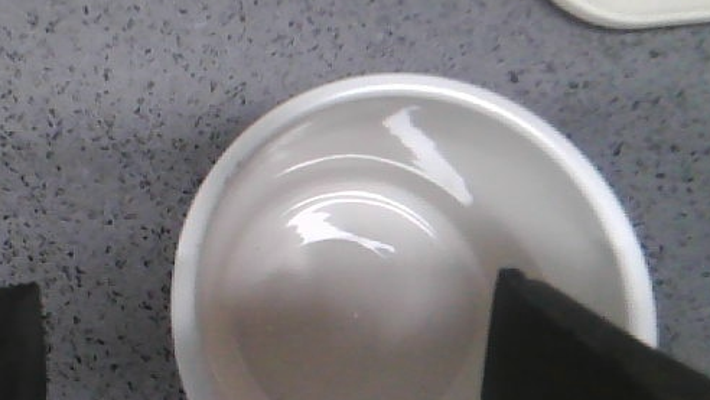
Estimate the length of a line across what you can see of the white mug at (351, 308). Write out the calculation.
Physical size ≈ 9.7 cm
Edge pixels: (172, 308), (655, 308)
Size in the image = 655 - 172 = 483 px
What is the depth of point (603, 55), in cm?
24.3
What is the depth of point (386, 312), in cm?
22.1
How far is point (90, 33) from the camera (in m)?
0.24
